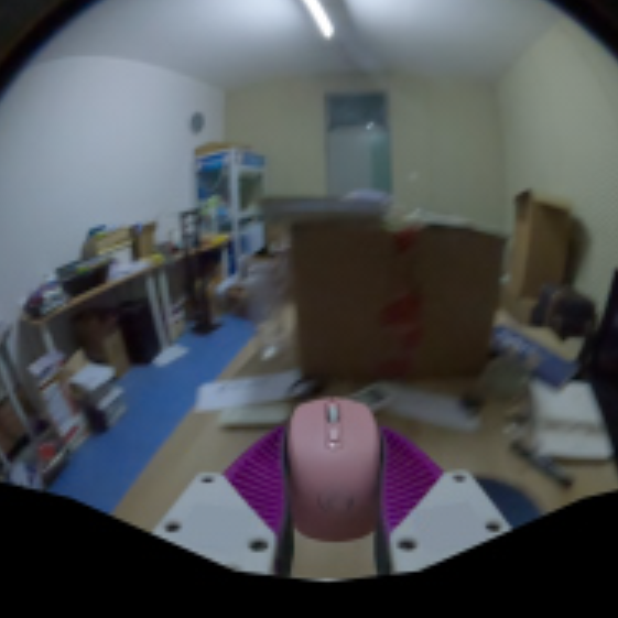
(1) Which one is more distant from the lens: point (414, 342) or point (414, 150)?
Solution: point (414, 150)
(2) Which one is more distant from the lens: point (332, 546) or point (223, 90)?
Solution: point (223, 90)
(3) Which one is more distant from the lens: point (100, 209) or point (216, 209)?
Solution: point (216, 209)
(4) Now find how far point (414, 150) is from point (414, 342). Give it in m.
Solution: approx. 3.57 metres
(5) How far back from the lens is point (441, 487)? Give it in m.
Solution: approx. 0.08 metres
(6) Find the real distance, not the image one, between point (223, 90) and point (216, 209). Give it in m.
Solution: approx. 2.25 metres
